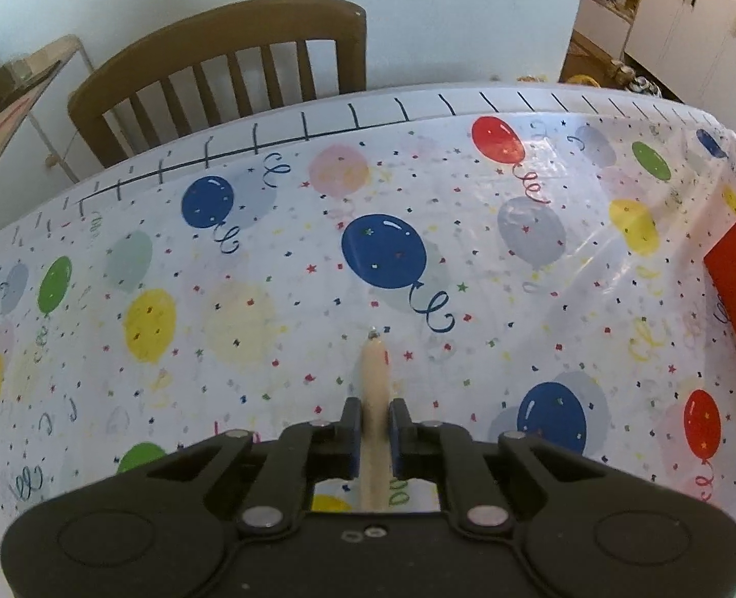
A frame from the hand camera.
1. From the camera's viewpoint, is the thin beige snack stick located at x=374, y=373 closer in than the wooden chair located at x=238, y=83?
yes
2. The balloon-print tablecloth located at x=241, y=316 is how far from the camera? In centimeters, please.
19.3 centimeters
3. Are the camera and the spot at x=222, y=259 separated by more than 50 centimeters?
no
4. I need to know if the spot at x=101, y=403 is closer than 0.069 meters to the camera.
no
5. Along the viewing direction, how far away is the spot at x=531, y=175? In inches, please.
9.3 inches
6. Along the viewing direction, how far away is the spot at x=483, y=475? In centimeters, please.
7.4 centimeters
